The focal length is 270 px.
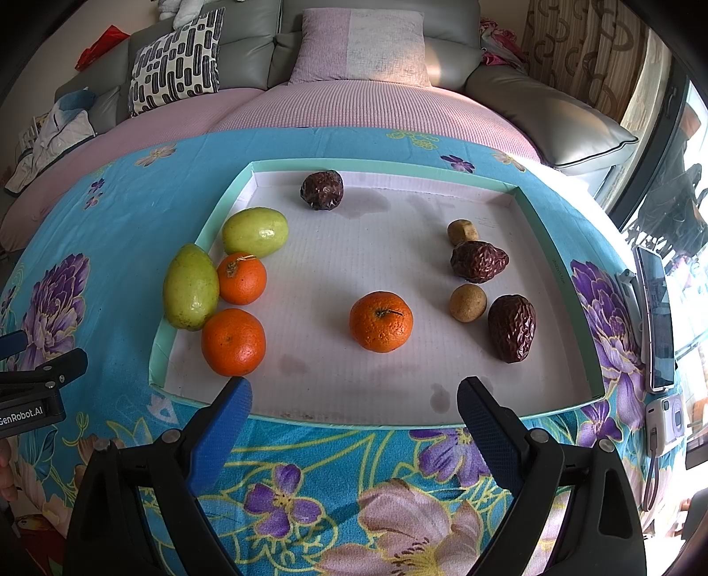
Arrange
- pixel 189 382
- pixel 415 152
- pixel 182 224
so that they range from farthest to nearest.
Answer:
pixel 415 152 → pixel 182 224 → pixel 189 382

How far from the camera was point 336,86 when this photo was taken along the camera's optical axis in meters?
0.514

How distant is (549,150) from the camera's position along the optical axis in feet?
1.318

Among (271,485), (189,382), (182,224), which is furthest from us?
(182,224)

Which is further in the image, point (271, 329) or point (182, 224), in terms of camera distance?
point (182, 224)

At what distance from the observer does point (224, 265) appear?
0.161 meters

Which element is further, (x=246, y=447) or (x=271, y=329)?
(x=271, y=329)

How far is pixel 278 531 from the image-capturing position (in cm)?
10.1

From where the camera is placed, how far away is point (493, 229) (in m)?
0.234

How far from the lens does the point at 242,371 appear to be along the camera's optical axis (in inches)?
5.37

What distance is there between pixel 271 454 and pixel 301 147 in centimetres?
34.4

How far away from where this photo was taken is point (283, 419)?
13.2 centimetres

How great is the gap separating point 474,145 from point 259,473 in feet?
1.611

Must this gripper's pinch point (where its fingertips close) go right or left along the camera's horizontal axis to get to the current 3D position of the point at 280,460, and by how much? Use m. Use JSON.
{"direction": "left", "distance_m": 0.040}

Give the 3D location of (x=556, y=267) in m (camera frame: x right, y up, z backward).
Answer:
(0.177, 0.033, -0.187)

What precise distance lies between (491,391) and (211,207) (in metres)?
0.296

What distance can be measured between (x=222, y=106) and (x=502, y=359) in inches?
32.99

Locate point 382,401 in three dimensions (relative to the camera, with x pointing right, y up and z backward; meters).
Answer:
(0.017, -0.056, -0.149)

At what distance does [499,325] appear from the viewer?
15.5 cm

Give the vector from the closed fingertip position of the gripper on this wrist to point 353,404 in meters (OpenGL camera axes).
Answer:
(-0.001, -0.020, -0.018)

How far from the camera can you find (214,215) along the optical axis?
19.3cm

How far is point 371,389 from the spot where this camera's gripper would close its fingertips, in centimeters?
2.8

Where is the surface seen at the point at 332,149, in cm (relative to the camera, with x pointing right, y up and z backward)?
(-2.6, 20.0, -30.9)

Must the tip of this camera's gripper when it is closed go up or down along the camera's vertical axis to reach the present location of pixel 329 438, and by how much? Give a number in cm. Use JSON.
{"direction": "down", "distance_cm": 3.7}

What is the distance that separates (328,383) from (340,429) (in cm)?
2.8

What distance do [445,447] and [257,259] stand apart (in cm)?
16.4
